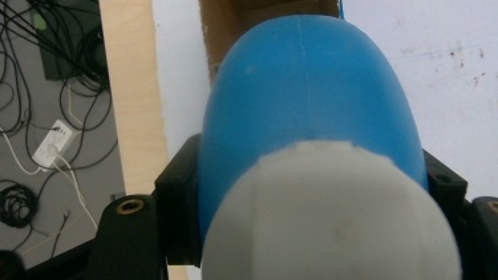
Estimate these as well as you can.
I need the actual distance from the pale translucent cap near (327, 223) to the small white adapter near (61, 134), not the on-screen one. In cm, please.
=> Around 139.8 centimeters, point to point.
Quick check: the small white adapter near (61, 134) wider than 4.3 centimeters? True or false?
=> True.
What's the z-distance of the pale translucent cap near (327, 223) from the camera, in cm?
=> 5.9 centimeters.
